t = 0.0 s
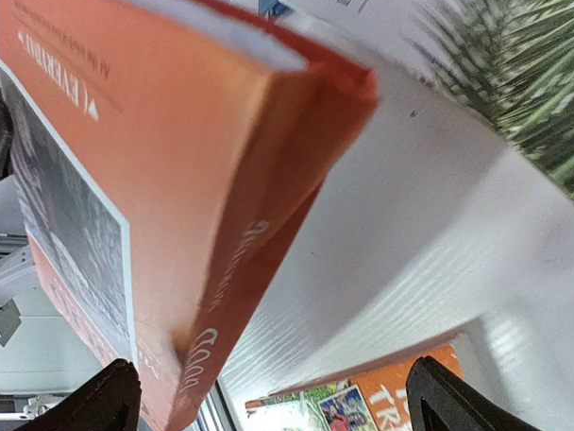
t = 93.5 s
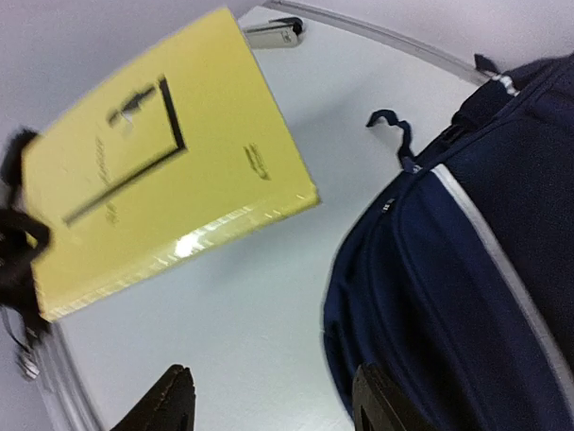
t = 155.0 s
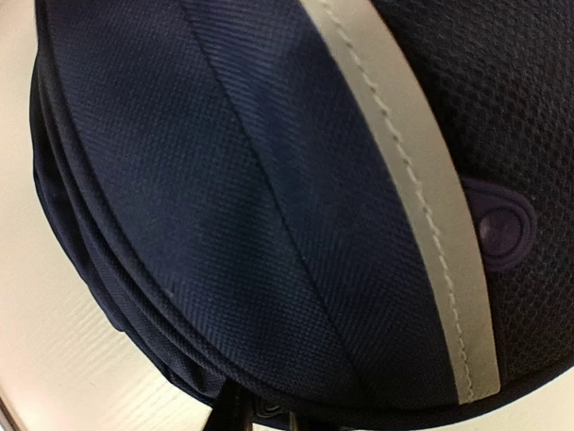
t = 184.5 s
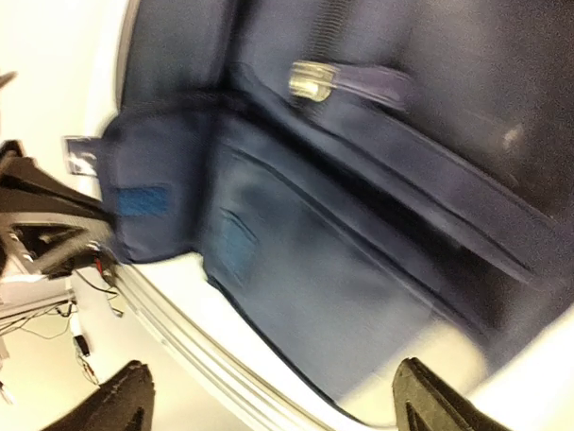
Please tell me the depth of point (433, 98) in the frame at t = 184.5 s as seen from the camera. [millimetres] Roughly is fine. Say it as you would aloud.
One hundred one millimetres
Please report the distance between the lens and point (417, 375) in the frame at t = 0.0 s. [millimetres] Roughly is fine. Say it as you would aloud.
Ninety-six millimetres
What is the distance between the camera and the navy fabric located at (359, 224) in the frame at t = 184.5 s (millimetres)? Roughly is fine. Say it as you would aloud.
One hundred twenty-six millimetres
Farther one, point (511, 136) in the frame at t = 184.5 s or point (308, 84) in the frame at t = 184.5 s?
Point (308, 84) in the frame at t = 184.5 s
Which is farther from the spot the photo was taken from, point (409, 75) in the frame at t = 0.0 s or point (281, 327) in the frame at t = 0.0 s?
Point (281, 327) in the frame at t = 0.0 s
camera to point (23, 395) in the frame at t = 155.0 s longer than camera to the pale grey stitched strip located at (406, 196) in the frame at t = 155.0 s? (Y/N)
Y
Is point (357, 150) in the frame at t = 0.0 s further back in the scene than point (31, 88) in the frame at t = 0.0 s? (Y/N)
Y
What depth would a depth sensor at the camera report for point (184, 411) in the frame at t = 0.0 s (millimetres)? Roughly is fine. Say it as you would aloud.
One hundred forty-seven millimetres
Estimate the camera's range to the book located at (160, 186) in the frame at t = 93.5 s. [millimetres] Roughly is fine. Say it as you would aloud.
One hundred seventy-four millimetres
